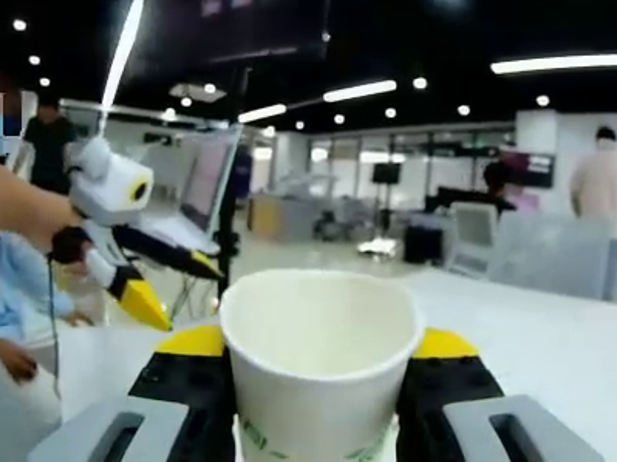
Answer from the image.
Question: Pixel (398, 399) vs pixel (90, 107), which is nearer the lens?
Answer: Pixel (398, 399)

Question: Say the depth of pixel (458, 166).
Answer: 5.2 m

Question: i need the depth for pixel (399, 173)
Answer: 4.8 m

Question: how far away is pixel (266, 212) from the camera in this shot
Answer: 5.6 m

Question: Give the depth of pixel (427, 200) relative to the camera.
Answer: 5.2 m

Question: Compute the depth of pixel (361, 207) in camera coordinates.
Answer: 5.8 m

